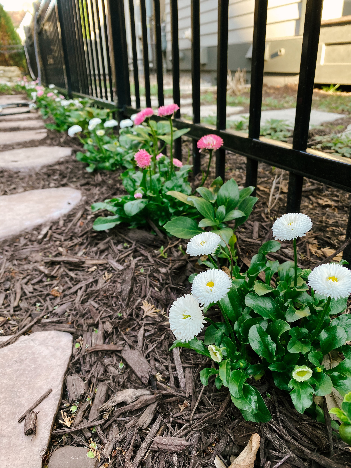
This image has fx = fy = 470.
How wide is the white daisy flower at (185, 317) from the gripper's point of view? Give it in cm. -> 4.5cm
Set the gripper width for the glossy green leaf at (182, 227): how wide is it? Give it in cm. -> 2.9cm
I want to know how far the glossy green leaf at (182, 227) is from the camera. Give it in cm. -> 61.7cm
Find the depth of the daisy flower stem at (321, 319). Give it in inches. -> 17.7in
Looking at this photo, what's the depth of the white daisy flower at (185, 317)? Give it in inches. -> 17.8in
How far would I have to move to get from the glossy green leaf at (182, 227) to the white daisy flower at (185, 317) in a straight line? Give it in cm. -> 18.8cm
